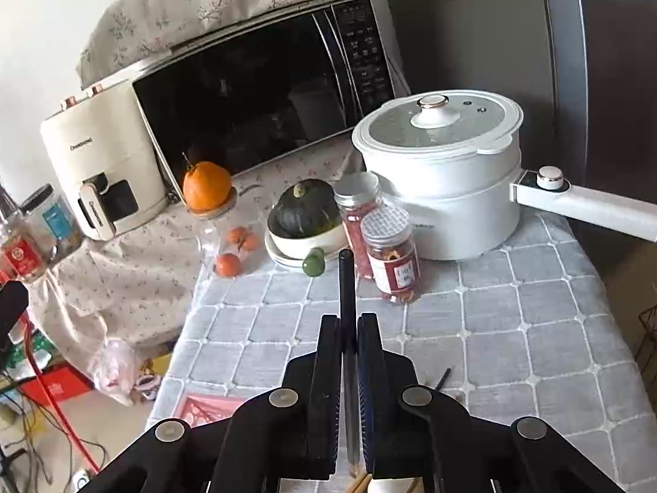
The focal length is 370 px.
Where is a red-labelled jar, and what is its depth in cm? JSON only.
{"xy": [386, 227], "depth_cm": 41.7}
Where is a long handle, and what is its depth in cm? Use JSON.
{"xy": [619, 213], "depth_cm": 34.4}
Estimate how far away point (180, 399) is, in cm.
41.7
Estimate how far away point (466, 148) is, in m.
0.389
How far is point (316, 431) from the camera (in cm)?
6.9
